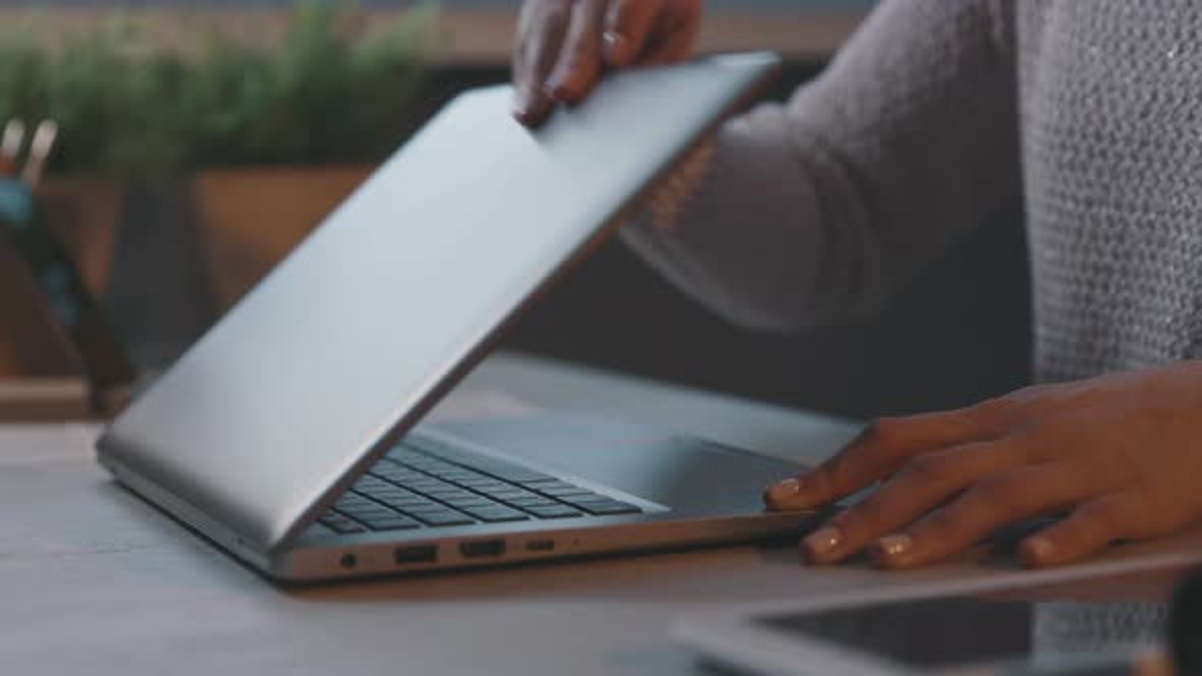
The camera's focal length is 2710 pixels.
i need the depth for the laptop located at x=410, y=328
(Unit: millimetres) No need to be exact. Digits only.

912

